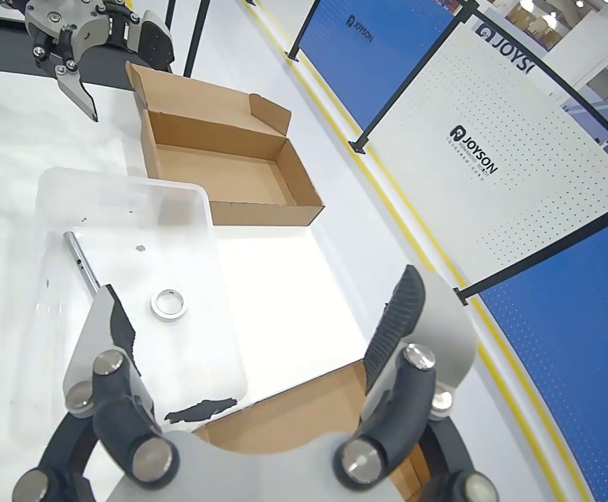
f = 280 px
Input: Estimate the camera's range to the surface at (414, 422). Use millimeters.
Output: I'd estimate 69 mm.
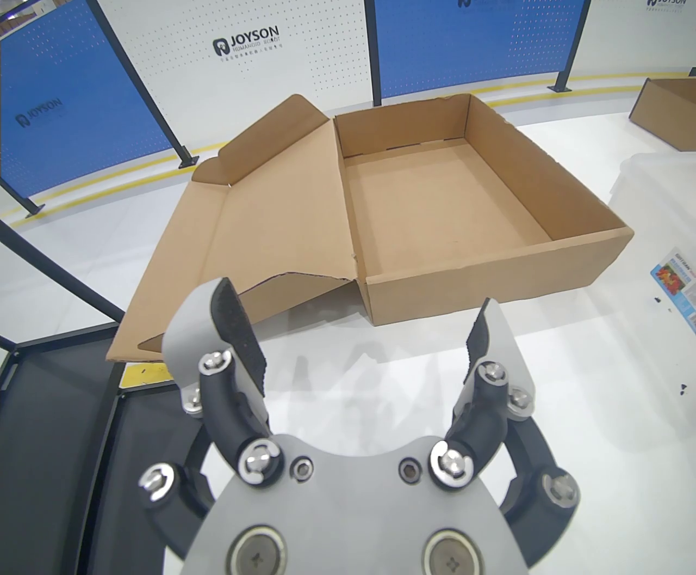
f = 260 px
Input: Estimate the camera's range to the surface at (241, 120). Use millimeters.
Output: I'd estimate 1634 mm.
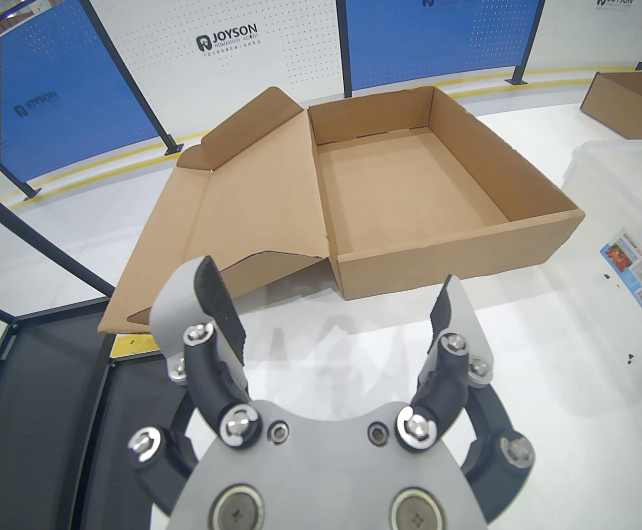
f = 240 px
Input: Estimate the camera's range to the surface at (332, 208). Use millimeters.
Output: I'd estimate 339 mm.
